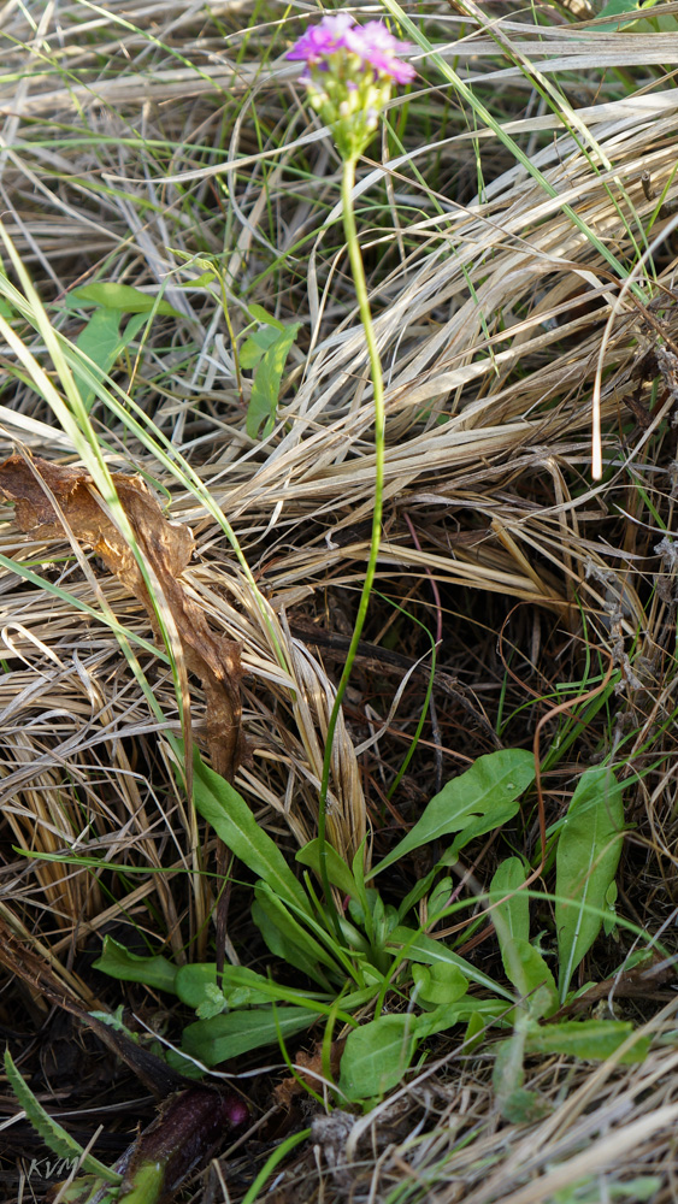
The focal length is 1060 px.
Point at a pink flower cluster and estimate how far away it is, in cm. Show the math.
Location: (357, 45)
Opposite edges: (301, 36), (413, 68)
Span in pixels = sqrt((413 - 301)^2 + (68 - 36)^2) = 116 px
Physical span ≈ 2.7 cm
Distance from the camera = focal length * physical span / span in pixels = 1060 * 2.7 / 116 = 24.7 cm
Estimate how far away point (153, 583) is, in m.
0.34
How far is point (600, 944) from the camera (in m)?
0.35
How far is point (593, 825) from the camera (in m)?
0.35
